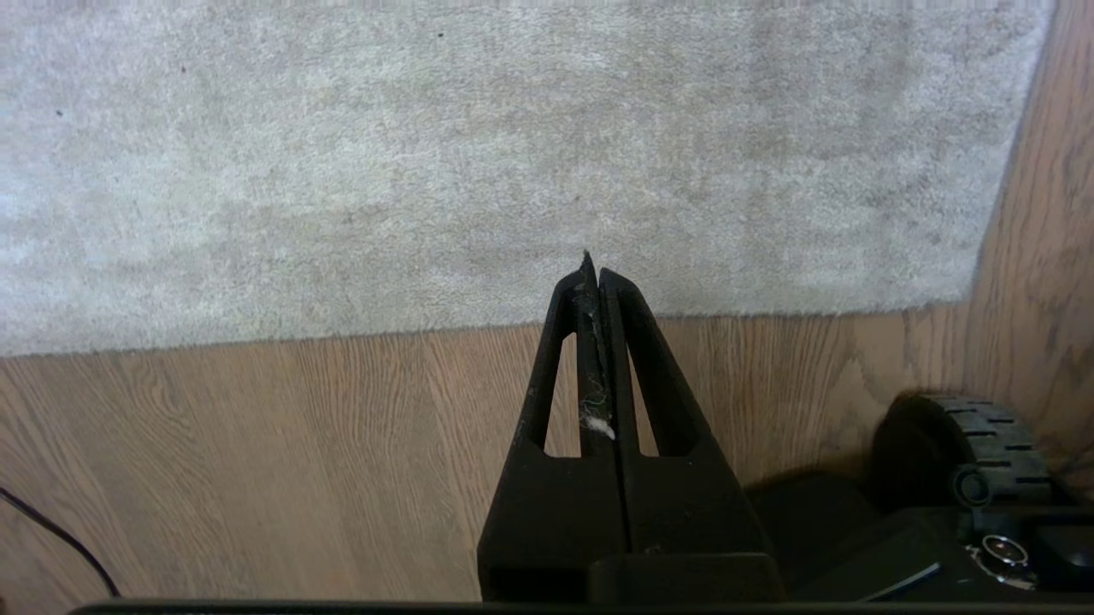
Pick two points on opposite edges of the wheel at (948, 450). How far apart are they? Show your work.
Real size ≈ 13.4 cm
Endpoints: (871, 453), (1033, 447)
Size in pixels = √((1033 - 871)² + (453 - 447)²) = 162 px
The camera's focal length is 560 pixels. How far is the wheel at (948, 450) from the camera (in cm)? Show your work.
Distance = focal length × real size / size in pixels = 560 × 13.4 / 162 = 46.3 cm
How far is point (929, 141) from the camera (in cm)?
42.0
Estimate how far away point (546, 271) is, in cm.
48.2
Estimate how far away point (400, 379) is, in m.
0.543
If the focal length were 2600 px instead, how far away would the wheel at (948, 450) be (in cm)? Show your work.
Distance = focal length × real size / size in pixels = 2600 × 13.4 / 162 = 215.1 cm
